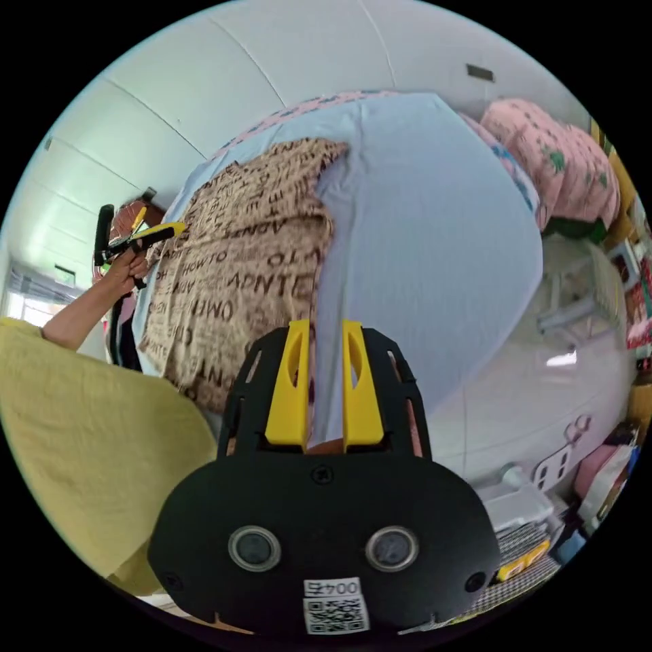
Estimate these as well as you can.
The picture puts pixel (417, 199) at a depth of 226 millimeters.
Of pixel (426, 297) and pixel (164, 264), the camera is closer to pixel (426, 297).
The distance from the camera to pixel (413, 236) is 220 millimeters.
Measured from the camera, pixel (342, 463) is 47 millimeters away.
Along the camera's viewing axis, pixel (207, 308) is 323 millimeters out.
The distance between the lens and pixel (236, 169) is 426 millimeters.
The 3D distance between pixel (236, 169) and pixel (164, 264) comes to 379 millimeters.
